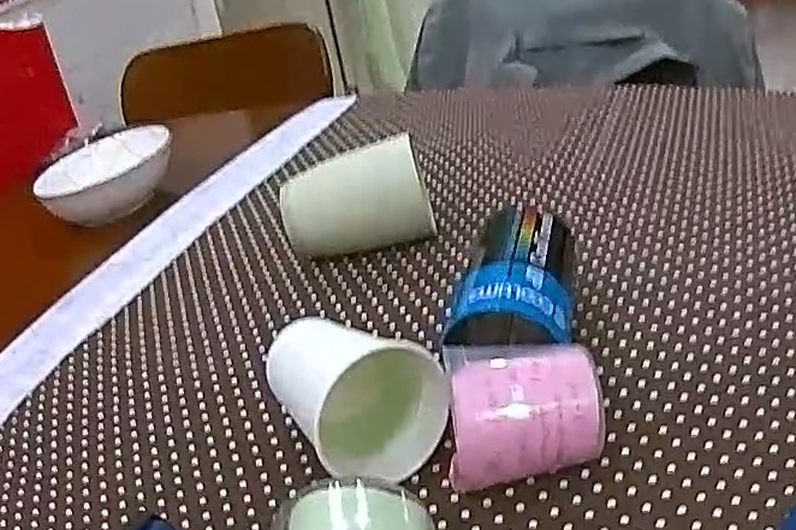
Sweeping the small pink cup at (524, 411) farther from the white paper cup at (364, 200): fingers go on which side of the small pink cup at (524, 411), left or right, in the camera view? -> left
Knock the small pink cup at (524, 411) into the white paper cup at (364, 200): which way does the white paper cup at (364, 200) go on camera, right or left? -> left
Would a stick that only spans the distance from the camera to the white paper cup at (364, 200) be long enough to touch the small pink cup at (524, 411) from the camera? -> yes
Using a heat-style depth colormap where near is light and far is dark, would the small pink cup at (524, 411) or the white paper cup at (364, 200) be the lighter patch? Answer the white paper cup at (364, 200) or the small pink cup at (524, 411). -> the small pink cup
